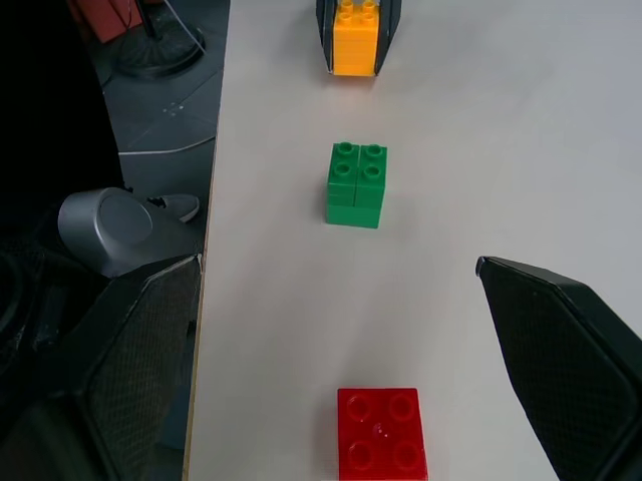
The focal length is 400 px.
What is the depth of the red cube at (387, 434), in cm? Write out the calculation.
Real size ≈ 3.1 cm
Edges: (338, 434), (421, 434)
Apparent size = 421 - 338 = 83 px
Depth = focal length × real size / apparent size = 400 × 3.1 / 83 = 14.9 cm
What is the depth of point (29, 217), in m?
0.35
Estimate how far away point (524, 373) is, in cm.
8.1
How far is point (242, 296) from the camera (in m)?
0.21
